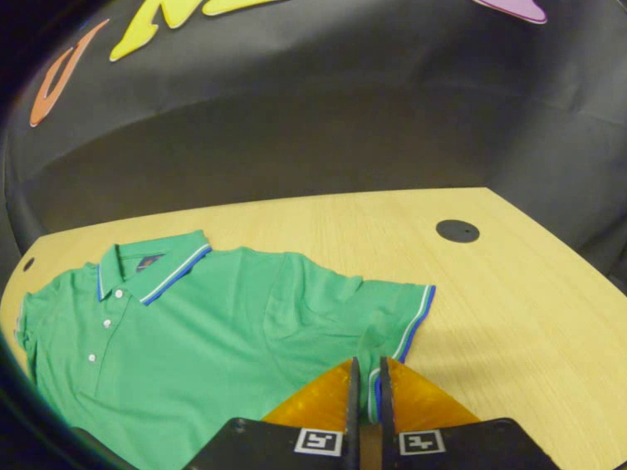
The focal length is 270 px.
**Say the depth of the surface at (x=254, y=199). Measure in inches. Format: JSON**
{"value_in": 16.2}

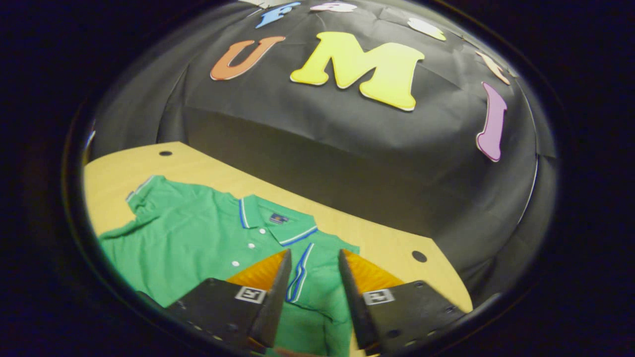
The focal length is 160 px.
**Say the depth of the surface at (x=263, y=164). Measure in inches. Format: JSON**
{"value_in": 17.8}

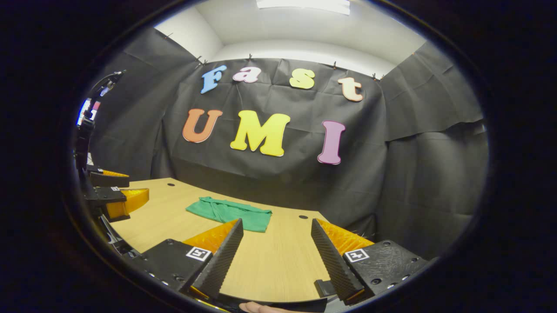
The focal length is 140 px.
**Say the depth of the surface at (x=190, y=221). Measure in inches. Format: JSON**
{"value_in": 16.2}

